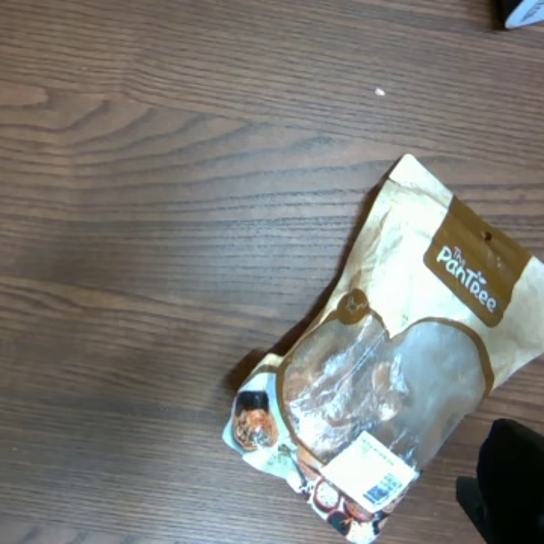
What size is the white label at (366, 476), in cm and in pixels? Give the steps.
Physical size ≈ 3.9 cm
Opposite edges: (349, 497), (389, 449)
Apparent size = √((389 − 349)² + (497 − 449)²) = 62 px
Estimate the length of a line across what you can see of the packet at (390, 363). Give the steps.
Physical size ≈ 21.4 cm
Opposite edges: (295, 489), (493, 228)
Apparent size = √((493 − 295)² + (489 − 228)²) = 328 px
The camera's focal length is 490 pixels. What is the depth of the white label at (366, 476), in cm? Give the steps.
Distance = focal length × physical size / apparent size = 490 × 3.9 / 62 = 30.8 cm
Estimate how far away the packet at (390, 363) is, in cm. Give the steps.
Distance = focal length × physical size / apparent size = 490 × 21.4 / 328 = 32.0 cm
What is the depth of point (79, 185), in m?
0.320
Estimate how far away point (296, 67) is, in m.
0.328
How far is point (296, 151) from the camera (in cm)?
32.9
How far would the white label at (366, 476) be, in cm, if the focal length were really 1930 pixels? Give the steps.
Distance = focal length × physical size / apparent size = 1930 × 3.9 / 62 = 121.4 cm
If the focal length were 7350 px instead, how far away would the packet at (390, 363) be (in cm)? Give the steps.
Distance = focal length × physical size / apparent size = 7350 × 21.4 / 328 = 479.5 cm
